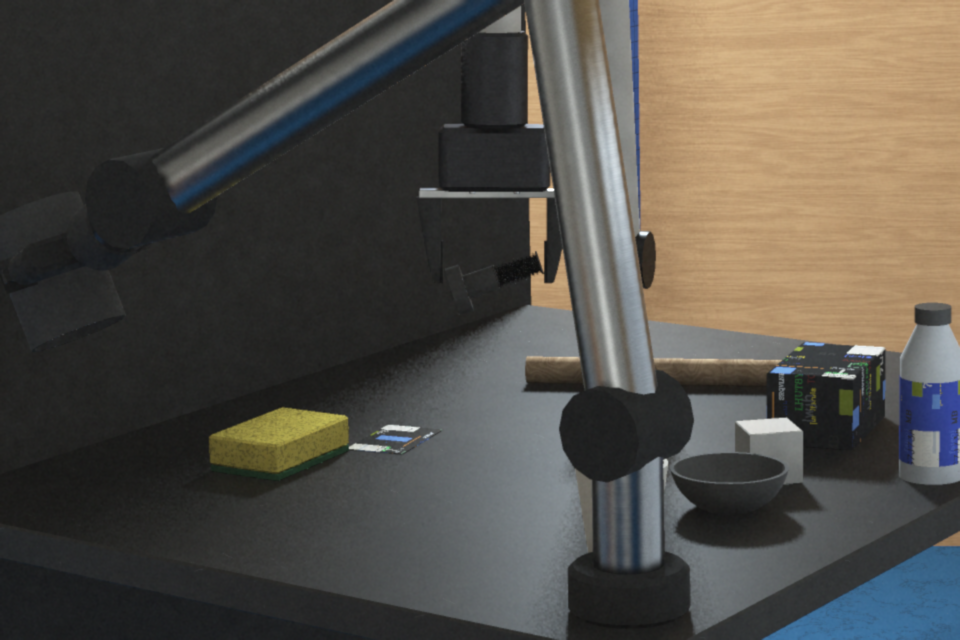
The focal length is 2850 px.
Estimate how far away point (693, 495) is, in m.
2.247
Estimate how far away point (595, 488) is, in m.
2.001
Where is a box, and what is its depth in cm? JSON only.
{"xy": [829, 393], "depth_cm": 243.4}
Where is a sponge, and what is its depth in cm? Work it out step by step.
Pixel: (279, 444)
Edges: (212, 470), (347, 418)
Size in pixels = √((347 - 212)² + (470 - 418)²) = 145 px
Real size ≈ 12.8 cm
Distance = focal length · real size / size in pixels = 2850 · 12.8 / 145 = 251.6 cm
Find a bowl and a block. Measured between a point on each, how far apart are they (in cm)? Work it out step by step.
Bowl: at (729, 480), depth ≈ 231.0 cm
Block: at (773, 443), depth ≈ 233.0 cm
Offset across the image ≈ 4.8 cm
Depth offset = 233.0 - 231.0 = 2.0 cm
Distance = √(offset across the image² + depth offset²) = √(4.8² + 2.0²) = 5.2 cm
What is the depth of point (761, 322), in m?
5.063
